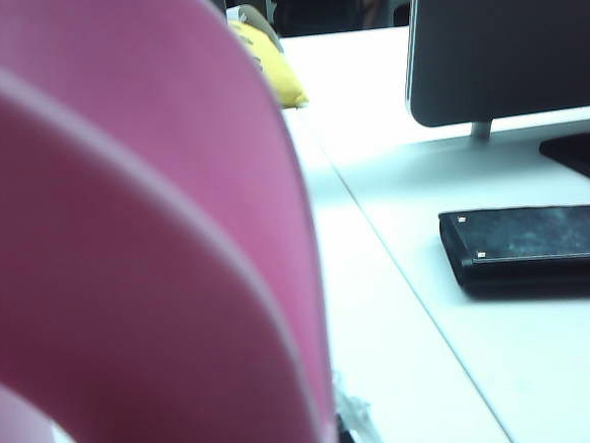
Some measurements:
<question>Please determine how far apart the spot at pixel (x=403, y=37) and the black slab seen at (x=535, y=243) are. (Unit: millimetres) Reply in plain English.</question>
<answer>About 893 millimeters.</answer>
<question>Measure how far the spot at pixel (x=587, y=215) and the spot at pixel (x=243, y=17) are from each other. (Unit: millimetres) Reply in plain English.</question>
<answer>The distance is about 711 millimeters.</answer>
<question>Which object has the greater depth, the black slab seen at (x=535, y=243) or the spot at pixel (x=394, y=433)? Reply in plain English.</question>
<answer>The black slab seen at (x=535, y=243) sits farther back.</answer>
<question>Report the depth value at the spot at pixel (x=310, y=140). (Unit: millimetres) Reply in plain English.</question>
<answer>I'd say 598 millimeters.</answer>
